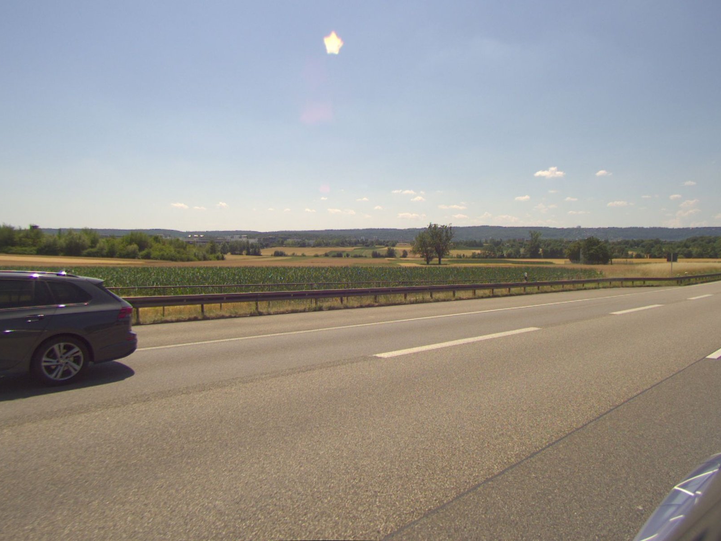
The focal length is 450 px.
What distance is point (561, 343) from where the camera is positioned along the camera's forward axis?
30.3ft

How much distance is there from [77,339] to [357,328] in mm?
6631

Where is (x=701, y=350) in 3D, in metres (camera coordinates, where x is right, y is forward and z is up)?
(6.17, 8.61, -1.39)

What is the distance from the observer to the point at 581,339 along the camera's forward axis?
9.86 meters

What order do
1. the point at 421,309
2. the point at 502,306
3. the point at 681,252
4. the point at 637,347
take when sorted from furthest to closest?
the point at 681,252, the point at 502,306, the point at 421,309, the point at 637,347

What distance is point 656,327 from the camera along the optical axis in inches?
469

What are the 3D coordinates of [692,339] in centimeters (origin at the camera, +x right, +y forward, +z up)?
(692, 991, -139)

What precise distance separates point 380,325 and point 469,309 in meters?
5.81

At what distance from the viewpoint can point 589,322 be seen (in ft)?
42.4

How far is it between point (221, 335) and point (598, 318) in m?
10.8

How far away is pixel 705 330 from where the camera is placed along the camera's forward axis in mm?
11463

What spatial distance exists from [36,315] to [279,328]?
610 cm

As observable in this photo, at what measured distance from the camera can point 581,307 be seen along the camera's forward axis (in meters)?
17.6

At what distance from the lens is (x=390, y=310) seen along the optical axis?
1600 centimetres

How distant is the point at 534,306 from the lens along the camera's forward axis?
59.1 ft

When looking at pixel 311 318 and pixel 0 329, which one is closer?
pixel 0 329

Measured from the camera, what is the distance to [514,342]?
930 centimetres

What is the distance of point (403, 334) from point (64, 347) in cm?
671

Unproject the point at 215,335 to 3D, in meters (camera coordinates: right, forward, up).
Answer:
(-3.30, 9.97, -1.42)

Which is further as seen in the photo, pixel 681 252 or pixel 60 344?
pixel 681 252

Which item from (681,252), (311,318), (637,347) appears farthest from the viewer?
(681,252)

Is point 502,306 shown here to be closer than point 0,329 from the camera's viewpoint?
No

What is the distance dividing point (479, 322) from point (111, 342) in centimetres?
947
